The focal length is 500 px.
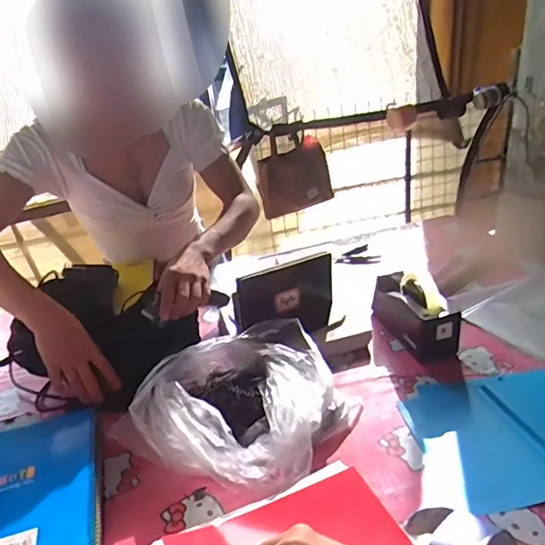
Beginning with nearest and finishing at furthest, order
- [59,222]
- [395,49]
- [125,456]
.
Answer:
1. [125,456]
2. [59,222]
3. [395,49]

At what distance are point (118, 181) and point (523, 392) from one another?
84.6 centimetres

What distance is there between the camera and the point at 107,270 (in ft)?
3.439

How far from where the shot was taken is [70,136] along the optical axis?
968 millimetres

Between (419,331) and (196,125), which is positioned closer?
(419,331)

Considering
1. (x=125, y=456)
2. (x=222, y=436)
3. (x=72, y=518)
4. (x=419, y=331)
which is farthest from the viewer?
(x=419, y=331)

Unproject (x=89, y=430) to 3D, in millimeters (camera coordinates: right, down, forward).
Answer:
(-263, 227, 724)

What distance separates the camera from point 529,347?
1050 mm

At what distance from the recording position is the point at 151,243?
116.8 cm

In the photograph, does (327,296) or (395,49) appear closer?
(327,296)

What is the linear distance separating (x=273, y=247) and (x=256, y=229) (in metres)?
0.107

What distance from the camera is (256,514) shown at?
23.56 inches

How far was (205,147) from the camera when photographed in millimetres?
1092

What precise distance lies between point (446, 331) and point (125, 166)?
69.5 cm

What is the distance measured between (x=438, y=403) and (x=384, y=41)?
1.708 meters

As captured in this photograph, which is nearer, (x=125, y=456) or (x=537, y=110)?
(x=125, y=456)

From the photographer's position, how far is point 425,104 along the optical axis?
213.8 cm

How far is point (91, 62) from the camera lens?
888 millimetres

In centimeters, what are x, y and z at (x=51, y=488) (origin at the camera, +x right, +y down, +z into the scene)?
(-27.8, 27.1, 63.2)

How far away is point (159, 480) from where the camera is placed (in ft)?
2.332

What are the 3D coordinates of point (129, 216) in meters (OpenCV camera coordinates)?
(-0.315, -0.124, 1.110)

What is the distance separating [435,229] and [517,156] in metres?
1.061

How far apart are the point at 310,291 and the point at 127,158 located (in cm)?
45.5
